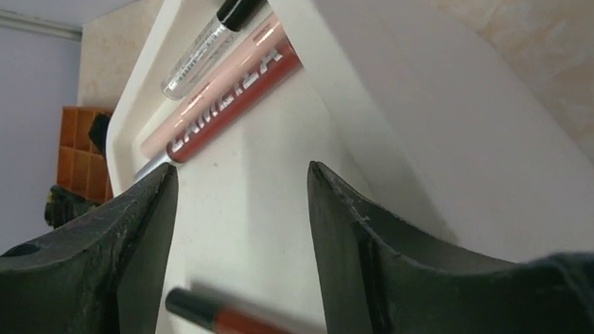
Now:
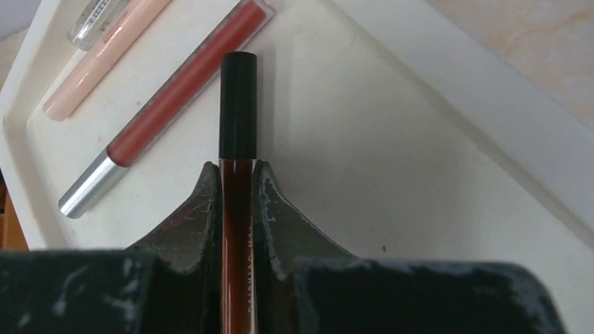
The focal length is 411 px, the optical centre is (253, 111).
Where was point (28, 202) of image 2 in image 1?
hidden
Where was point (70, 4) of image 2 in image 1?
[162, 60]
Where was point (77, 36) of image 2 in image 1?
[168, 87]
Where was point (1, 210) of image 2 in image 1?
hidden
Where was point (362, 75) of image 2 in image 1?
hidden
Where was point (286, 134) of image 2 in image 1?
hidden
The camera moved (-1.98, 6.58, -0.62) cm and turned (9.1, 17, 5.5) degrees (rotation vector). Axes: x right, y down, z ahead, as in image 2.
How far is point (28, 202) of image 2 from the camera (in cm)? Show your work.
In image 1: hidden, so can't triangulate
Depth by eye ≈ 20.7 cm
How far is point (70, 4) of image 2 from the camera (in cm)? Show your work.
In image 1: (162, 60)
Lens distortion: small
Corrected for the turn = (162, 60) rotated by (-9.1, -17, -5.5) degrees = (20, 140)
Disparity in y = 140 − 4 = 136 px
Pixels from centre = 140 − 111 = 29 px
Depth = (focal length × move down − pixels from centre × move ahead) / disparity = (411 × 6.58 − 29 × (-0.62)) / 136 = (2704.38 − (-17.98)) / 136 = 2722.36 / 136 = 20.0 cm
